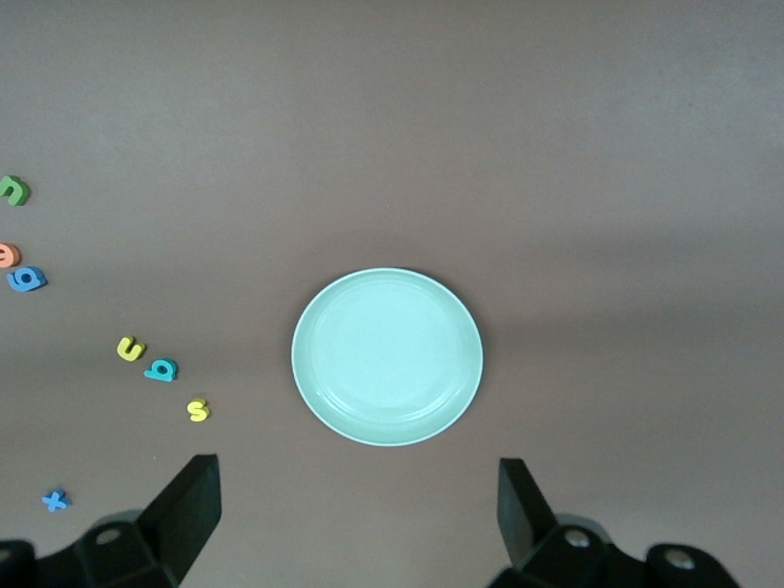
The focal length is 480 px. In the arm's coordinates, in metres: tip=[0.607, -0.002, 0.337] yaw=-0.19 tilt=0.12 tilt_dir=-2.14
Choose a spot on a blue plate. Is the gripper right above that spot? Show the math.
Blue plate: pixel (387, 343)
Where the gripper would land: (395, 280)
Gap right in the picture ≈ -0.010 m
Gap up in the picture ≈ -0.071 m
Picture right, in the arm's axes = (cos(yaw), sin(yaw)) = (cos(-0.19), sin(-0.19)) = (0.982, -0.189)
Picture up, in the arm's axes = (-sin(yaw), cos(yaw)) = (0.189, 0.982)
Move = gap right × picture right + gap up × picture up = -0.010 × (0.982, -0.189) + (-0.071) × (0.189, 0.982) = (-0.023, -0.068) m
Goal = tip + move = (0.607, -0.002) + (-0.023, -0.068) = (0.584, -0.070) m
Distance to move = √((-0.023)² + (-0.068)²) = 0.072 m
Lined up (within 0.02 m)? 0.072 ≥ 0.02, so no
